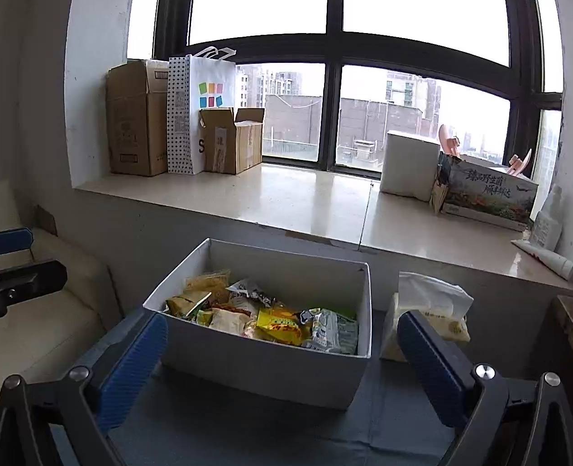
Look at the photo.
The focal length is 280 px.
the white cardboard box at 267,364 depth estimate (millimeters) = 305
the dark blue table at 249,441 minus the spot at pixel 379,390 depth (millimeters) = -78
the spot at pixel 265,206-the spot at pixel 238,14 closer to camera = spot at pixel 265,206
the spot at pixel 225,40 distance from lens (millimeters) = 932
